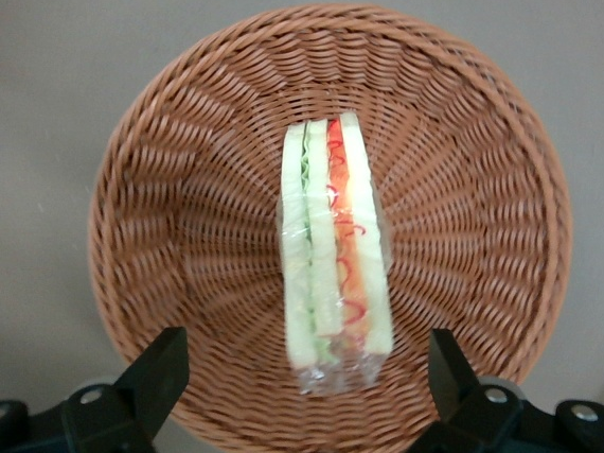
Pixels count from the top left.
What's the approach distance from the fingertips to the basket at pixel (x=200, y=123)? Tell me briefly. Answer: 11.8 cm along the approach axis.
What's the approach distance from the fingertips to the sandwich at pixel (x=332, y=247)? Tell me briefly. Answer: 4.6 cm along the approach axis.
Should the end effector go left or right so it's aligned with the basket at pixel (x=200, y=123)? Answer in a sentence. Answer: Pretty sure it's left.
I need to line up with the sandwich at pixel (x=332, y=247). How far sideways? Tell me briefly. Answer: Just about 0.8 cm to the right.
